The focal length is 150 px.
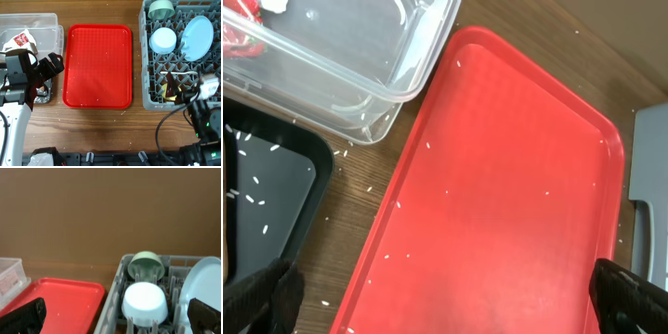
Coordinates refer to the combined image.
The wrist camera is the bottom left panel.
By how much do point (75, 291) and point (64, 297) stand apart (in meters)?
0.043

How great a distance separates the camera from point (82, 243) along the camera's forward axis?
67.3 centimetres

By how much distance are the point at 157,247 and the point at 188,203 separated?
19.4 cm

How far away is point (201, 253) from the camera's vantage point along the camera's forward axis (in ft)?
1.866

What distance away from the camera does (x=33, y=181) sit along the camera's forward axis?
0.597m

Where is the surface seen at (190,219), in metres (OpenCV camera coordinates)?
(0.291, -0.114, 0.525)

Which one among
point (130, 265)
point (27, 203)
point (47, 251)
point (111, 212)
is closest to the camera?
point (130, 265)

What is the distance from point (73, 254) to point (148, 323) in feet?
1.578

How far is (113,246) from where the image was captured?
64.4cm

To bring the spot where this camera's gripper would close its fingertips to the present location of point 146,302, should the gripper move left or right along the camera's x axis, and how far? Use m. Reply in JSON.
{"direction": "right", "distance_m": 0.083}

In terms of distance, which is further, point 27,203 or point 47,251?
point 47,251

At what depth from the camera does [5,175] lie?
2.012ft

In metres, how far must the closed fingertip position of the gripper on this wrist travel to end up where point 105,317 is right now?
0.258

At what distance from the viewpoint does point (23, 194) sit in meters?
0.632

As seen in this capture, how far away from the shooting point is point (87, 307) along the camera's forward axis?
0.468 m

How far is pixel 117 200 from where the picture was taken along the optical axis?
557 mm

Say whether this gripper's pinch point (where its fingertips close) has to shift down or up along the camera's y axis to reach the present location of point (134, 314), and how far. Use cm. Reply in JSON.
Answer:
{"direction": "down", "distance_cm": 11.1}

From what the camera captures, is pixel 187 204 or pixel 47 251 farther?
pixel 47 251

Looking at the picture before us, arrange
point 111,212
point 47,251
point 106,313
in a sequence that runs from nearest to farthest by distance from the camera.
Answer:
1. point 106,313
2. point 111,212
3. point 47,251

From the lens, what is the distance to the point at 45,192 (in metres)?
0.606

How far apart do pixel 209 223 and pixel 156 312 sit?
0.392m

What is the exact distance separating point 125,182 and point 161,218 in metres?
0.185

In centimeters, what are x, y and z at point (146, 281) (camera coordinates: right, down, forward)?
(12.6, 10.8, 52.3)

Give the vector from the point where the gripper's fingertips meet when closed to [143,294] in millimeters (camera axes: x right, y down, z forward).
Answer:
(79, 74, 276)

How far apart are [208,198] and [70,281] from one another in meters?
0.571

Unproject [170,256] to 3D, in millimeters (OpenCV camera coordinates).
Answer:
(210, 20, 512)

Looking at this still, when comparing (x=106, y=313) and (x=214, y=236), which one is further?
(x=214, y=236)
